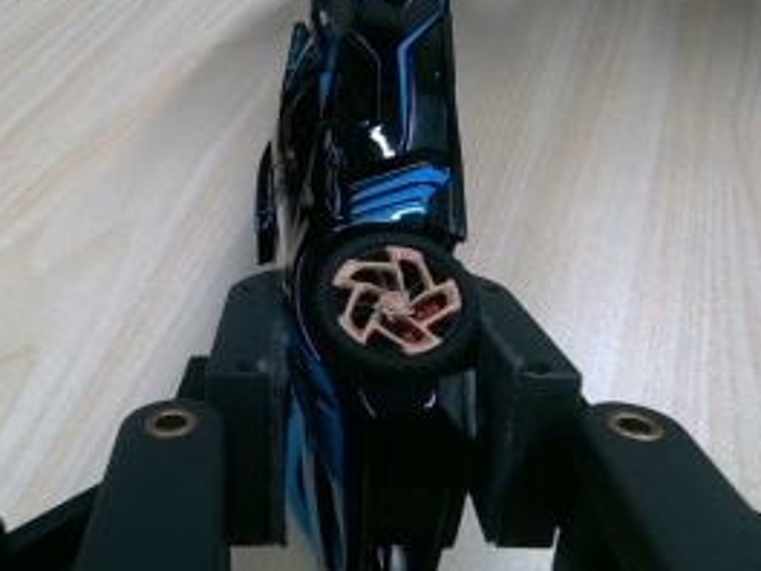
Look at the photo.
Would the wheel seen at x=390, y=315 go between two walls 1.6 inches apart? Write 1 for yes and 0 for no.
1
Range to the wheel seen at x=390, y=315?
3.1 inches
